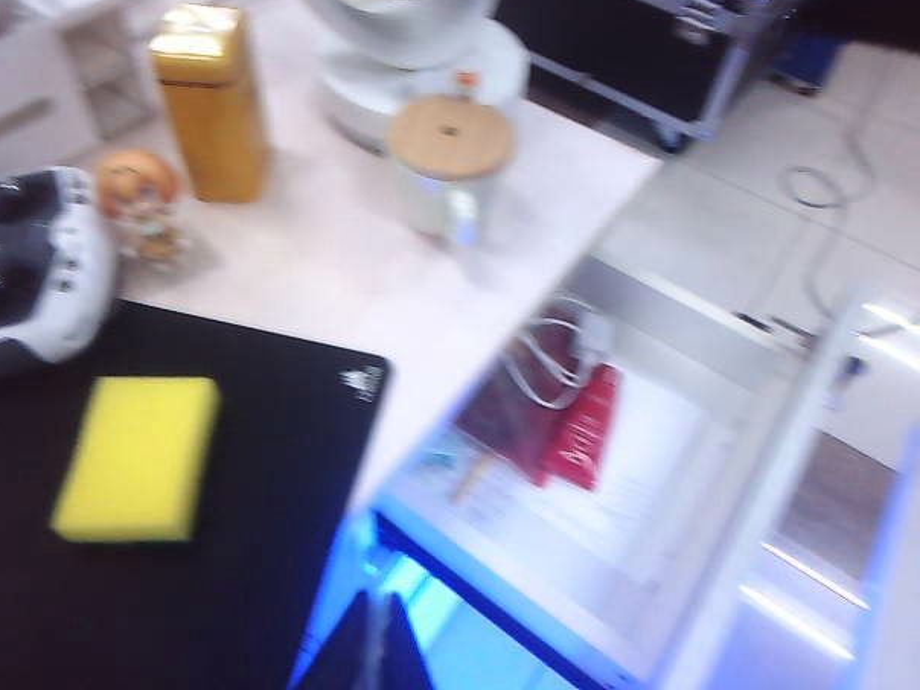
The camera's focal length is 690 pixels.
[request] How far is the yellow cleaning sponge near (133, 480) in front of your fingers, counting only the direction they point? Roughly is fine. Spell it out.
[reply] twenty-four centimetres
[request] sideways move needed to align with the yellow cleaning sponge near (133, 480)? Roughly is fine. Spell it out.
[reply] left: seventeen centimetres
